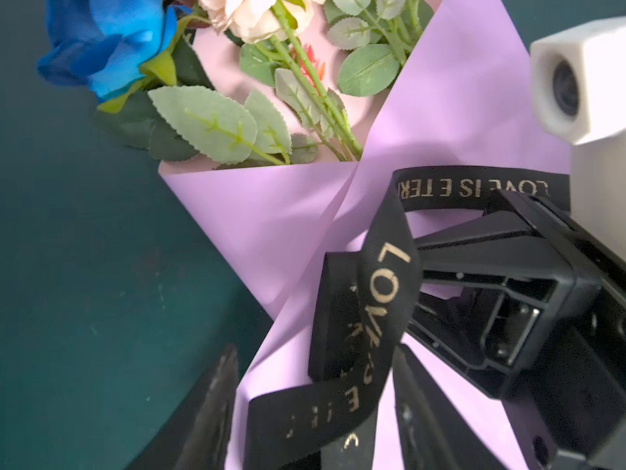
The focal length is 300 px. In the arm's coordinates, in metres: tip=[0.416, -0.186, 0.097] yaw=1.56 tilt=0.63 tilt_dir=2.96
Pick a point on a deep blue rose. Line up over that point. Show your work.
Deep blue rose: at (108, 23)
Going straight down, the gripper lands at: (297, 317)
Gap right in the picture ≈ -0.089 m
Gap up in the picture ≈ 0.129 m
Picture right, in the arm's axes = (cos(yaw), sin(yaw)) = (cos(1.56), sin(1.56)) = (0.011, 1.000)
Picture up, in the arm's axes = (-sin(yaw), cos(yaw)) = (-1.000, 0.011)
Move = gap right × picture right + gap up × picture up = -0.089 × (0.011, 1.000) + 0.129 × (-1.000, 0.011) = (-0.130, -0.088) m
Target = tip + move = (0.416, -0.186) + (-0.130, -0.088) = (0.286, -0.274) m
Distance to move = √((-0.130)² + (-0.088)²) = 0.157 m
Already lined up (within 0.02 m)? 0.157 ≥ 0.02, so no
